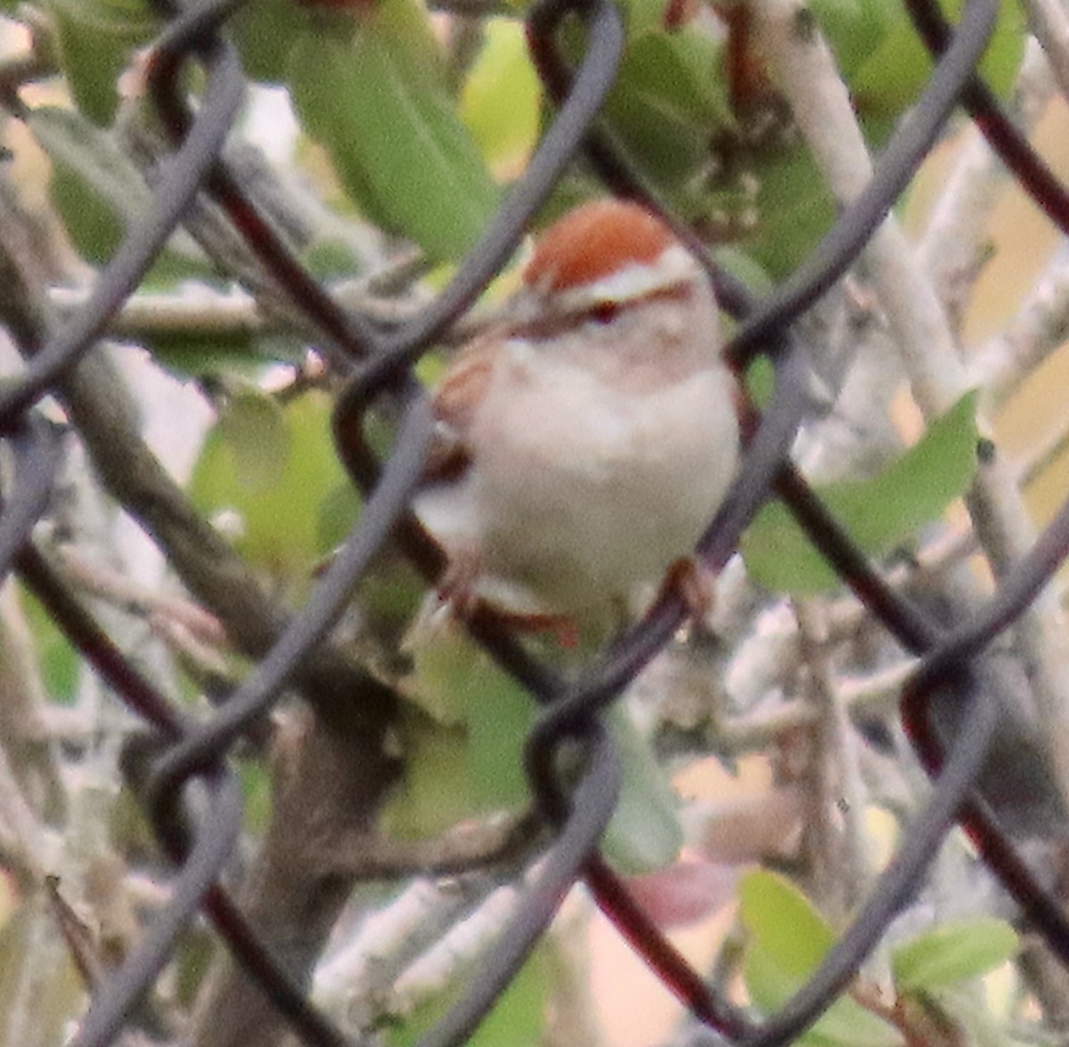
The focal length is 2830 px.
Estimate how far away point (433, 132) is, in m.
0.41
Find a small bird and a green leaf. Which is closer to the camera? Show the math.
Small bird: at (583, 427), depth ≈ 47.2 cm
Green leaf: at (869, 507), depth ≈ 40.2 cm
Compare the depths: 40.2 < 47.2
Answer: green leaf
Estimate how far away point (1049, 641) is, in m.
0.41
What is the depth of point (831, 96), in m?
0.40
